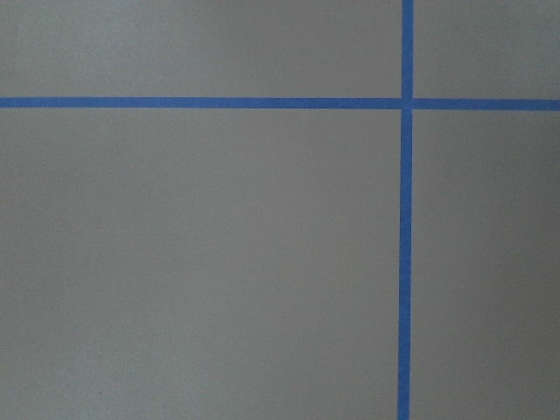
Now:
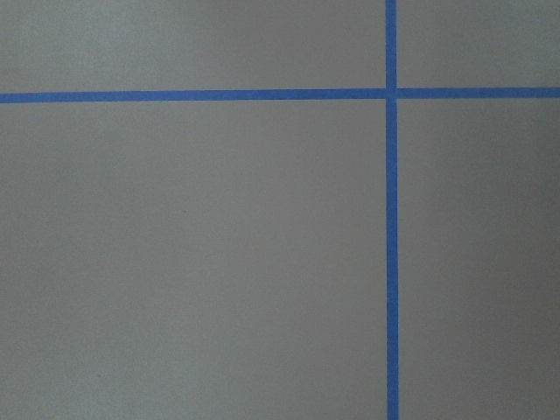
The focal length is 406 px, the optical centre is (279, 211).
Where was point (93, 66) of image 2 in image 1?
[93, 69]
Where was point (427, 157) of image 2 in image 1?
[443, 171]
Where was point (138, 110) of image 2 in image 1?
[141, 117]
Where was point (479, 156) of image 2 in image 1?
[496, 170]
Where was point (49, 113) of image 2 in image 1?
[47, 119]
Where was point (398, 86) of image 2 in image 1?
[414, 96]
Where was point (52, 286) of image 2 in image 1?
[50, 300]
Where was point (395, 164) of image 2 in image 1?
[410, 178]
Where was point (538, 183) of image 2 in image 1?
[557, 200]
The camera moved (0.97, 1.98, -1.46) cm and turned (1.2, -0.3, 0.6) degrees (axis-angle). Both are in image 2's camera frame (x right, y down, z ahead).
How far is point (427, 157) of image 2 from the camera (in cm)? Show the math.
Match in image 1: (443, 171)
Lens distortion: small
Without the rotation = (443, 171) rotated by (-1.2, 0.3, -0.6) degrees = (445, 178)
Disparity in y = 178 - 157 = 21 px
Pixels from centre = 178 - 211 = -33 px
Depth = (focal length * move down - pixels from centre * move ahead) / disparity = (406 * 1.98 - (-33) * (-1.46)) / 21 = (803.88 - 48.18) / 21 = 755.7 / 21 = 36.0 cm
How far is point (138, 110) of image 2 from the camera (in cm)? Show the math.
Match in image 1: (141, 117)
Lens distortion: small
Without the rotation = (141, 117) rotated by (-1.2, 0.3, -0.6) degrees = (143, 128)
Disparity in y = 128 - 110 = 18 px
Pixels from centre = 128 - 211 = -83 px
Depth = (focal length * move down - pixels from centre * move ahead) / disparity = (406 * 1.98 - (-83) * (-1.46)) / 18 = (803.88 - 121.18) / 18 = 682.7 / 18 = 37.9 cm
